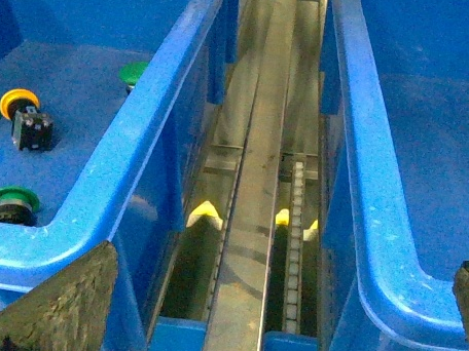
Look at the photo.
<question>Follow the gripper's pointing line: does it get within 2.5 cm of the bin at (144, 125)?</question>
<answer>No.</answer>
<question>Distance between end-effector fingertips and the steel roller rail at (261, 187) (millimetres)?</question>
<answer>279</answer>
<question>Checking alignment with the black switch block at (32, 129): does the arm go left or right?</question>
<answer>left</answer>
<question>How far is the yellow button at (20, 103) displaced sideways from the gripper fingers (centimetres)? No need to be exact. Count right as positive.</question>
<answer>-25</answer>
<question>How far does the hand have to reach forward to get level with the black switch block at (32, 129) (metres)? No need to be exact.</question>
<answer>0.29</answer>
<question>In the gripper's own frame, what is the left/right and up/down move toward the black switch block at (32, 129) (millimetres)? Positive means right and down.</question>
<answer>(-220, 95)</answer>
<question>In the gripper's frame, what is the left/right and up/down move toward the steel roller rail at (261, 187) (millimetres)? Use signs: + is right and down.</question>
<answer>(5, 132)</answer>
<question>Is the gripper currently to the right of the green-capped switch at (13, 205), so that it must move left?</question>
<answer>Yes.</answer>
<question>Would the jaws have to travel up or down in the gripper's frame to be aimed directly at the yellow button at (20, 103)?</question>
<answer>down</answer>
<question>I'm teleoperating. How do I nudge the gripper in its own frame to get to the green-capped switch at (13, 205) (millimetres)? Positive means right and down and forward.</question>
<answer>(-198, 120, 197)</answer>
